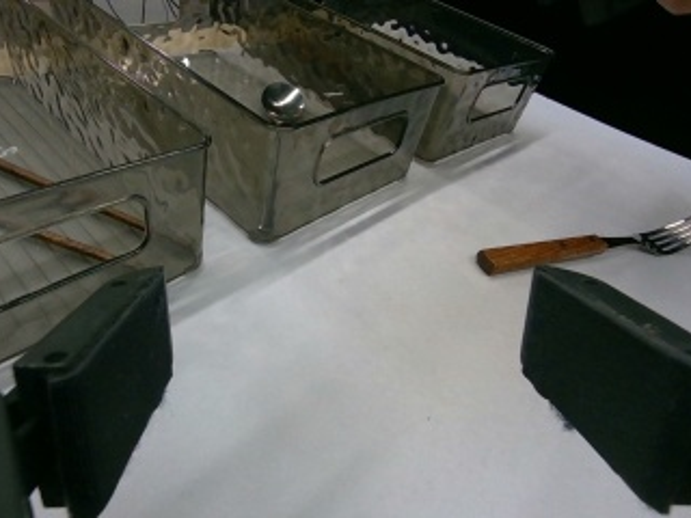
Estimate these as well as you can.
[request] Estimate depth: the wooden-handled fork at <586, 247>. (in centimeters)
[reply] 32.4 cm or so.
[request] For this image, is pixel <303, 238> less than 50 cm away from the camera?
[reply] Yep.
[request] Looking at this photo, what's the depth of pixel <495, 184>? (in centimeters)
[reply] That's 38.4 cm.
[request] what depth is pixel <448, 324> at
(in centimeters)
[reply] Maybe 25.7 cm.
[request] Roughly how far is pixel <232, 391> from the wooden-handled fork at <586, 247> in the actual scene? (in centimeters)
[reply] It comes to 25.2 cm.
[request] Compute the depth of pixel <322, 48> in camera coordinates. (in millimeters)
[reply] 377 mm from the camera.
